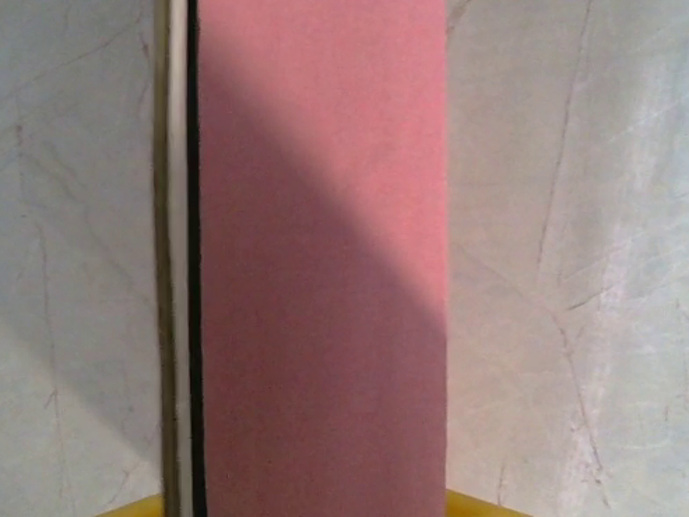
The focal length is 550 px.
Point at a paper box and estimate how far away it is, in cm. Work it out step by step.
Position in the image: (317, 306)
Opposite edges: (202, 305), (445, 303)
Size in pixels = √((445 − 202)² + (305 − 303)²) = 243 px
Actual size ≈ 2.5 cm
Distance from the camera = focal length × actual size ÷ size in pixels = 550 × 2.5 ÷ 243 = 5.7 cm
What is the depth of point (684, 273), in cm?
17.4
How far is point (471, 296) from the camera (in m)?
0.182
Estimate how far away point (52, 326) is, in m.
0.198
